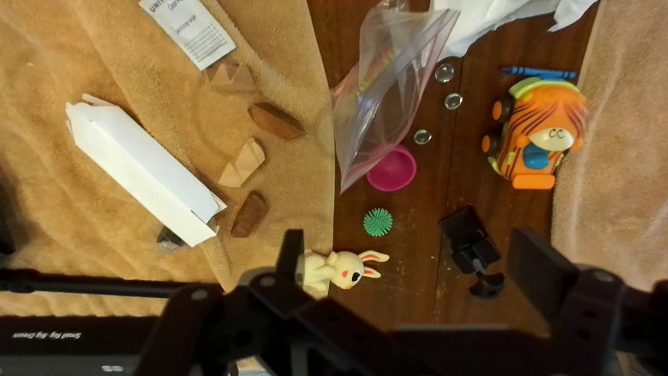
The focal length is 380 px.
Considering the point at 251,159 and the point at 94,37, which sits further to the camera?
the point at 251,159

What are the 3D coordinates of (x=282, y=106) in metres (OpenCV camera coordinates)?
(-0.059, -0.093, 0.421)

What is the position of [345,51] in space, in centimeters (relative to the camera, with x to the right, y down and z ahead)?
(0.9, -14.7, 40.5)

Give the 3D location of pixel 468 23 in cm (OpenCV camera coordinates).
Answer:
(12.7, -16.1, 36.9)

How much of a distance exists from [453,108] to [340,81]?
134mm

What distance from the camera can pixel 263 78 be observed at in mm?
396

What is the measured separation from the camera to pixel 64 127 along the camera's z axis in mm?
426

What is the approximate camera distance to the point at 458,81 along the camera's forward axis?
0.428 meters

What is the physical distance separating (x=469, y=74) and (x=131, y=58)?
352 millimetres

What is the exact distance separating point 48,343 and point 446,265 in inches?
24.21

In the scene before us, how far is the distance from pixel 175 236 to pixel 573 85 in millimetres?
498

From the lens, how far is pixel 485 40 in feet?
1.323

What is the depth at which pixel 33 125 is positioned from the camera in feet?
1.376

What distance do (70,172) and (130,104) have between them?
13.4 cm

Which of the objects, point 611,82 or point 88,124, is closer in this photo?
point 88,124

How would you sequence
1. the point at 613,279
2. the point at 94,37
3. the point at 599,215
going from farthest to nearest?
1. the point at 599,215
2. the point at 94,37
3. the point at 613,279

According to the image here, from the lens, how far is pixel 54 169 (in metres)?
0.451

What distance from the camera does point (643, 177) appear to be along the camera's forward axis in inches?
19.87

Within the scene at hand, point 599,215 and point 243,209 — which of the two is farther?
point 599,215

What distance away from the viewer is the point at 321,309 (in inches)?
3.70

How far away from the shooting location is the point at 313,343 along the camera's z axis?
0.089 meters

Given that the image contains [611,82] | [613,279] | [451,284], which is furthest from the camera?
[451,284]

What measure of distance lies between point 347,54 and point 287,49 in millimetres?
63
